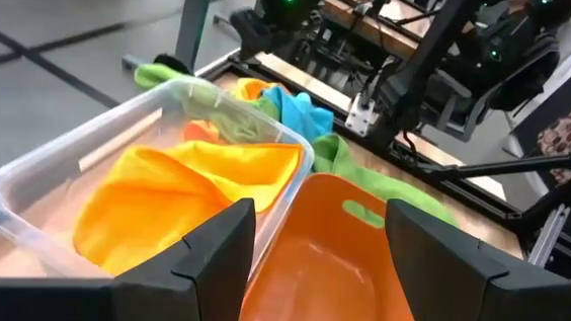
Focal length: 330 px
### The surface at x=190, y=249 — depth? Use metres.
0.070 m

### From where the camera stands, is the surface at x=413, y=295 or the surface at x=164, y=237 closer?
the surface at x=413, y=295

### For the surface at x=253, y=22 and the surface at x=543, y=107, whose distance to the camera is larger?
the surface at x=543, y=107

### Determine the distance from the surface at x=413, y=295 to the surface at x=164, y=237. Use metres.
0.249 m

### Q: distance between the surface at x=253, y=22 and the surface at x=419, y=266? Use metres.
0.411 m

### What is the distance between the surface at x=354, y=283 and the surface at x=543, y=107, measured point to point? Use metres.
3.896 m

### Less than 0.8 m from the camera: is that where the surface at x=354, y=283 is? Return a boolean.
true

